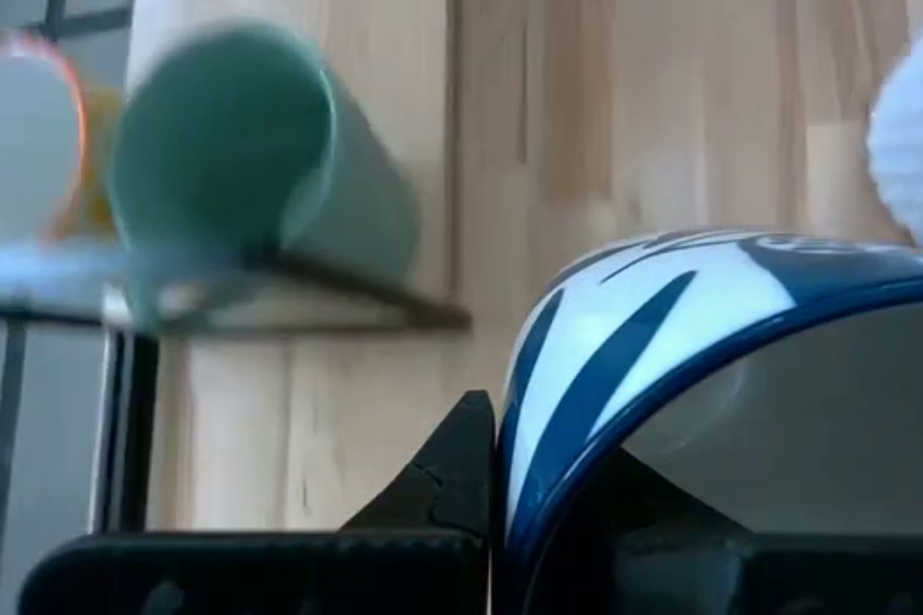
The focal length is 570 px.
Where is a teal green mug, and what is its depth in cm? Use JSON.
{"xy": [255, 167], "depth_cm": 24.5}
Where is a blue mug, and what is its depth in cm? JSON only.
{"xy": [783, 362], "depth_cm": 12.3}
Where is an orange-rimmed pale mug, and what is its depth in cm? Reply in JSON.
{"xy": [13, 125], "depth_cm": 20.0}
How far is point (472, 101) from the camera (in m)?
0.315
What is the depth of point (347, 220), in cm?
18.9
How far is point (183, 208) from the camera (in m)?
0.208
